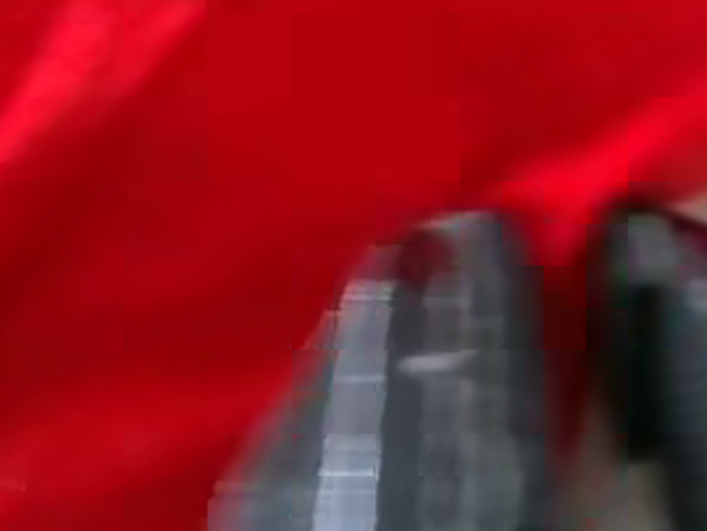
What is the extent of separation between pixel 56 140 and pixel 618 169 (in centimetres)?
5.1

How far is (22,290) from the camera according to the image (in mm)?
92

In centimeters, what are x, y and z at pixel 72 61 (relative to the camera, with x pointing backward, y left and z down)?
(-9.7, 2.6, -1.9)

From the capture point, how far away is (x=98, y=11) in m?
0.099

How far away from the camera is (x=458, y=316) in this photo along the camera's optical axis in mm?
74

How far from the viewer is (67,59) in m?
0.098

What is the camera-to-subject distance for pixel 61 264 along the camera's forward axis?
0.305 feet

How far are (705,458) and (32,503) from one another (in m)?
0.052

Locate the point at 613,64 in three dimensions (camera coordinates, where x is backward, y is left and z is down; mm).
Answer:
(-96, -25, -19)

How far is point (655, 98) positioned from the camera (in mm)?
96

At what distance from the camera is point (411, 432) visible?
0.218ft

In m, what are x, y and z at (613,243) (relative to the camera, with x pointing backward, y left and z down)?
(-0.083, -0.021, -0.002)

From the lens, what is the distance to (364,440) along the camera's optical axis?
0.218 feet

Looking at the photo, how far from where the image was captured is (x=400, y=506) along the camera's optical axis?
63 mm

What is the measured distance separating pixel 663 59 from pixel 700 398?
41mm
